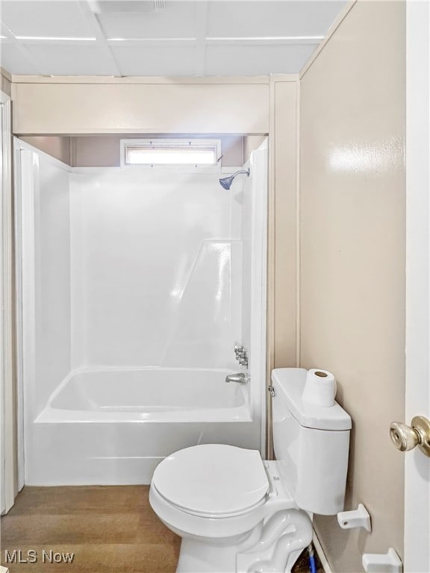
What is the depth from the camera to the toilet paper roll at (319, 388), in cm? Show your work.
Edge pixels: (319, 369), (319, 407)
Real span across the line of sight ≈ 13.5 cm
Span in the image = 407 − 369 = 38 px
Focal length ≈ 350 px
Distance = focal length × real span ÷ span in the image = 350 × 13.5 ÷ 38 = 124.3 cm
